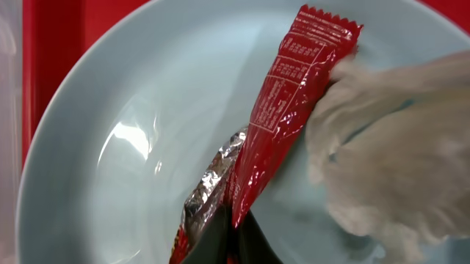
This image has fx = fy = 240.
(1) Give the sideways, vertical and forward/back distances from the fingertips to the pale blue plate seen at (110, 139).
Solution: left by 5.1 cm, up by 2.7 cm, forward by 1.5 cm
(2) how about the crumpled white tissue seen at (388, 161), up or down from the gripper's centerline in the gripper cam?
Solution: up
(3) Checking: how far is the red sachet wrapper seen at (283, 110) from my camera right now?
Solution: 8.1 cm
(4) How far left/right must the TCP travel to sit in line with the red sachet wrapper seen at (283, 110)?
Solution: right by 1.7 cm
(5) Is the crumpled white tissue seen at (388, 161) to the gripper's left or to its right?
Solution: right
